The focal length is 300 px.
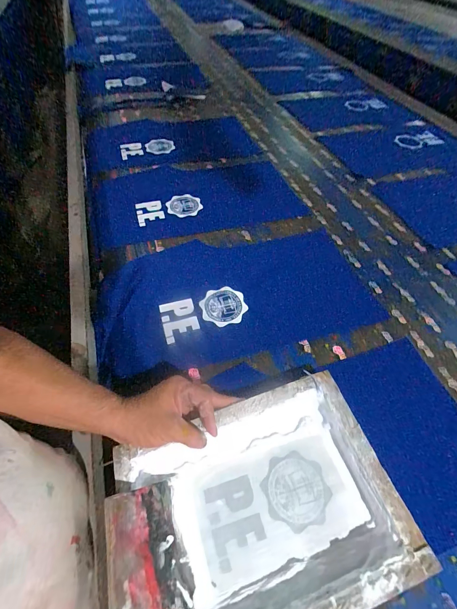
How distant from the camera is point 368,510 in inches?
15.15

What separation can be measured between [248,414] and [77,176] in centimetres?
58.8

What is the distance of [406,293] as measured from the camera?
0.628m

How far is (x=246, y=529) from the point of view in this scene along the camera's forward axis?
37.3 cm

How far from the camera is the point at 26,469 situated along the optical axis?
0.987 ft

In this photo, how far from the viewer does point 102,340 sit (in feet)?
1.714

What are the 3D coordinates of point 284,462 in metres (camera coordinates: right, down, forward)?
(0.079, 0.222, 0.417)

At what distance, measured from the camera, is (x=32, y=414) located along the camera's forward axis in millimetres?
356

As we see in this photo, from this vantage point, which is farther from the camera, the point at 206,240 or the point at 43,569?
the point at 206,240

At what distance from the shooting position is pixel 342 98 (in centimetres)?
99.5

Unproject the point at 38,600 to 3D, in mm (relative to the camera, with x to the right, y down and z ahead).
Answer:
(-156, 243, 245)

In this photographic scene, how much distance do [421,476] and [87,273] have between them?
66.2cm

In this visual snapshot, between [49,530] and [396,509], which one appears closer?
[49,530]

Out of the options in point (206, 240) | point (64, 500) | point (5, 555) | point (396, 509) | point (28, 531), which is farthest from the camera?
point (206, 240)

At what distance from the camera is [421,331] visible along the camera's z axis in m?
0.574

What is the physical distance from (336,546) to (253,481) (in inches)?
4.69

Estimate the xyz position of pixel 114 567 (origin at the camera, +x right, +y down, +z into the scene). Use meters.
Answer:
(-0.111, 0.257, 0.290)

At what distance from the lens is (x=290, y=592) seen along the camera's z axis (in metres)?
0.333

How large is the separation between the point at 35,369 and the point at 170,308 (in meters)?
0.258

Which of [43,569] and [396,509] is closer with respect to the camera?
[43,569]

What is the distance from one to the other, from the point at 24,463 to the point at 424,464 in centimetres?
51.0

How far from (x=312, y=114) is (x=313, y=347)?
0.932 m

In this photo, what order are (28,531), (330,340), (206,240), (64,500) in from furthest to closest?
1. (206,240)
2. (330,340)
3. (64,500)
4. (28,531)
